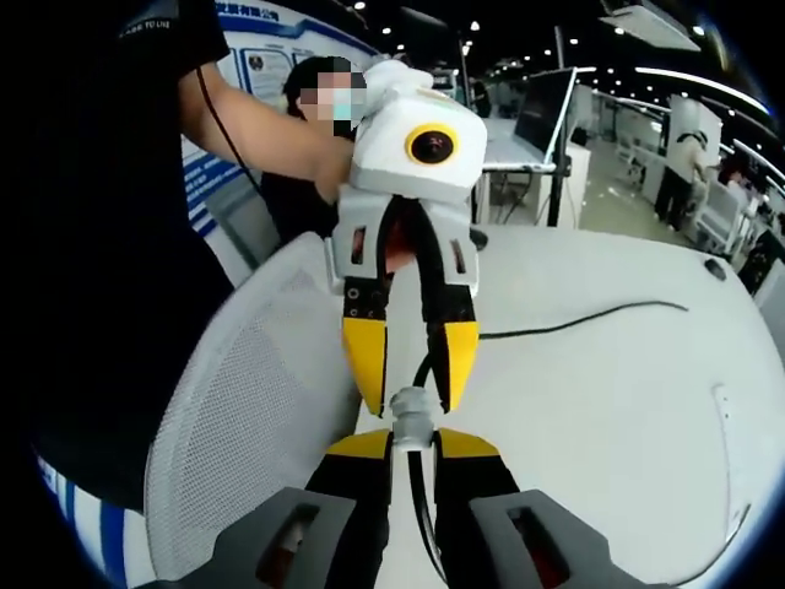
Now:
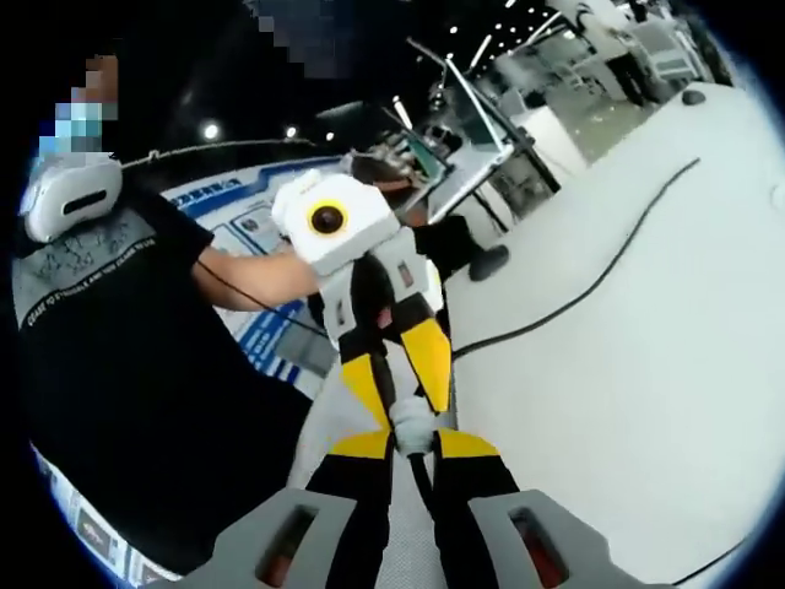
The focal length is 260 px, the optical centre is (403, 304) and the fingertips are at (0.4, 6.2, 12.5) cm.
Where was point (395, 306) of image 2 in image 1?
[441, 285]
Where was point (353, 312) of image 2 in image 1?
[376, 256]
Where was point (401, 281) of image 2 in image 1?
[453, 262]
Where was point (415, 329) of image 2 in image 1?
[458, 325]
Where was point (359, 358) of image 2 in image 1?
[373, 323]
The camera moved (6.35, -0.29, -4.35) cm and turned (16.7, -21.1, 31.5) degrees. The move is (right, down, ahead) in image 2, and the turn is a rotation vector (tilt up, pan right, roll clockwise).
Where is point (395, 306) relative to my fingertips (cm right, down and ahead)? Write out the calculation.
Match in image 1: (441, 285)
Lens distortion: small
With the camera's turn undone = (441, 285) rotated by (-16.7, 21.1, -31.5) degrees = (549, 313)
Shift in x = 549 - 395 = 154 px
Pixels from centre = 549 - 403 = 146 px
Depth = (focal length · move right - pixels from centre · move ahead) / shift = (260 · 6.35 - 146 · (-4.35)) / 154 = (1651 - (-635.1)) / 154 = 2286.1 / 154 = 14.8 cm
Right of the camera = (x - centre x) · depth / focal length = (395 - 403) · 14.8 / 260 = -0.5 cm
Down from the camera = (y - centre y) · depth / focal length = (306 - 304) · 14.8 / 260 = 0.1 cm
From the fingertips = (right, down, depth) - fingertips = (-0.5, 0.1, 14.8) - (0.4, 6.2, 12.5) = (-0.9, -6.1, 2.3) cm
Is that point where the fingertips would close? no
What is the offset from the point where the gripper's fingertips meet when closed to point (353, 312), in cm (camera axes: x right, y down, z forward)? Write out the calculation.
Match in image 1: (376, 256)
Lens distortion: small
With the camera's turn undone = (376, 256) rotated by (-16.7, 21.1, -31.5) degrees = (468, 324)
Shift in x = 468 - 353 = 115 px
Pixels from centre = 468 - 403 = 65 px
Depth = (focal length · move right - pixels from centre · move ahead) / shift = (260 · 6.35 - 65 · (-4.35)) / 115 = (1651 - (-282.75)) / 115 = 1933.75 / 115 = 16.8 cm
Right of the camera = (x - centre x) · depth / focal length = (353 - 403) · 16.8 / 260 = -3.2 cm
Down from the camera = (y - centre y) · depth / focal length = (312 - 304) · 16.8 / 260 = 0.5 cm
From the fingertips = (right, down, depth) - fingertips = (-3.2, 0.5, 16.8) - (0.4, 6.2, 12.5) = (-3.6, -5.7, 4.3) cm
Is that point where the fingertips would close? no
